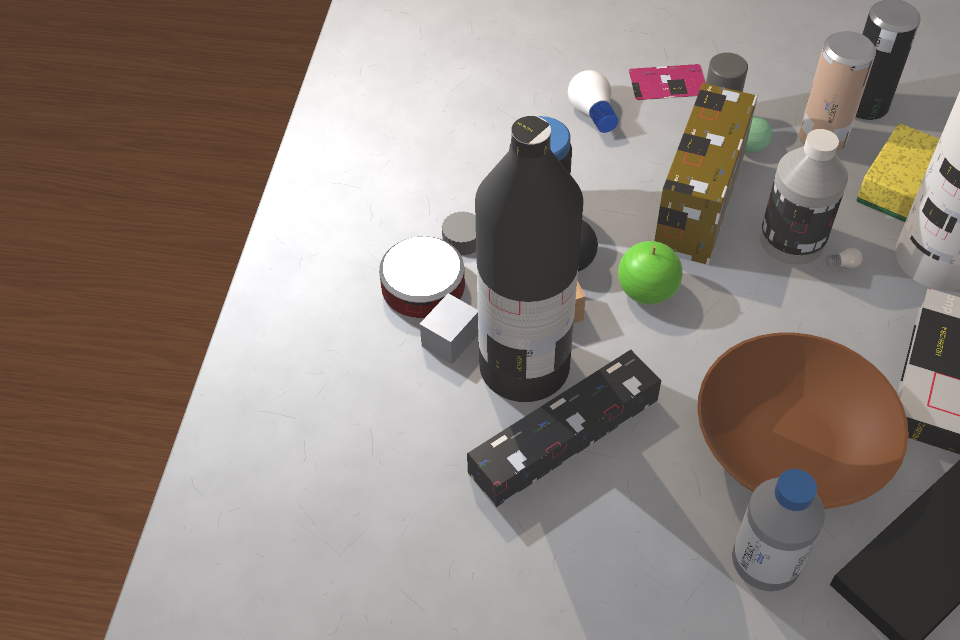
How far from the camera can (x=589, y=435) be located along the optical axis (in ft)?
3.466

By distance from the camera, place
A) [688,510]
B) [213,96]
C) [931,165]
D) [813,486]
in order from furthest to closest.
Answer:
1. [213,96]
2. [931,165]
3. [688,510]
4. [813,486]

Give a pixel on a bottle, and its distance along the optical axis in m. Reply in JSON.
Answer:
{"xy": [778, 531], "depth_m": 0.912}

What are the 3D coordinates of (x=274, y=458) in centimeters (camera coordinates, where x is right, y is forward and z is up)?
(-18.9, 107.0, -12.7)

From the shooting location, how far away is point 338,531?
1025mm

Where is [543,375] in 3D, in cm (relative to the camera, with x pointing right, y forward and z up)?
(5.8, 107.2, -5.1)

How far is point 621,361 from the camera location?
108.6cm

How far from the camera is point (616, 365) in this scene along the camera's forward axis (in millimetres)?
1083

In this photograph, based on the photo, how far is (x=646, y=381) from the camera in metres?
1.072

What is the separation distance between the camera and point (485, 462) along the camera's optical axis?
1023 mm

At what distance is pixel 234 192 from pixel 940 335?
1763 millimetres

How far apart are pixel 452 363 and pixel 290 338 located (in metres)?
0.164

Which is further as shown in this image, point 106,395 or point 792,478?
point 106,395

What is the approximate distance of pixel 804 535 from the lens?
0.912 metres

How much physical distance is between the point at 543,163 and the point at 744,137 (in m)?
0.374

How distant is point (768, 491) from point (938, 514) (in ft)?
0.617

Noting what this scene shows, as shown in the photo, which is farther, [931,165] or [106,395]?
[106,395]

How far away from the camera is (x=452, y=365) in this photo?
1130 millimetres
